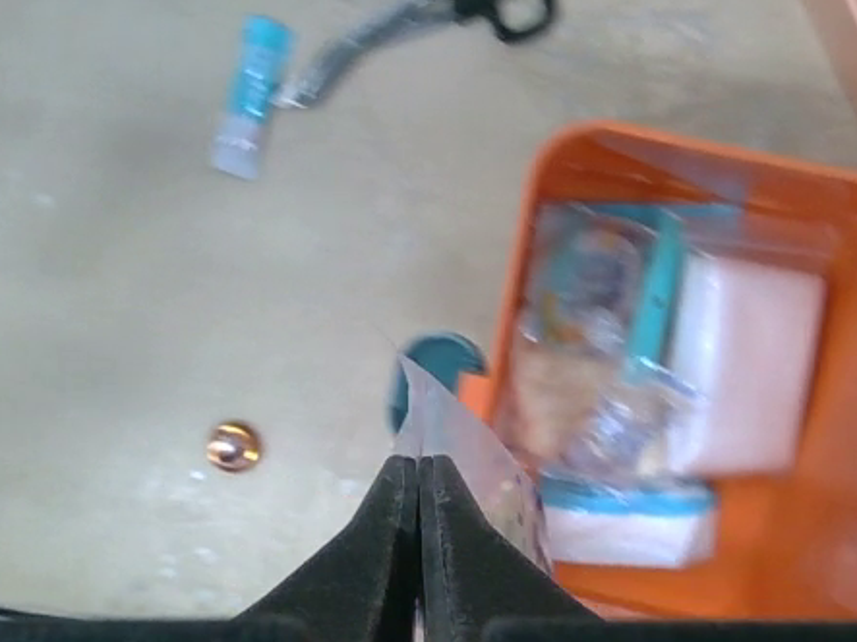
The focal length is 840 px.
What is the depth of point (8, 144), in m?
0.436
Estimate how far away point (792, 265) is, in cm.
38.2
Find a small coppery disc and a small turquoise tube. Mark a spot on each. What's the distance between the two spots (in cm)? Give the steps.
Small coppery disc: at (233, 447), depth: about 44.3 cm
Small turquoise tube: at (265, 37), depth: about 41.1 cm
Difference in the image plane: about 20.5 cm
Depth difference = 44.3 - 41.1 = 3.2 cm
Distance = sqrt(difference in the image plane^2 + depth difference^2) = sqrt(20.5^2 + 3.2^2) = 20.7 cm
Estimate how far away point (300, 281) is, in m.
0.430
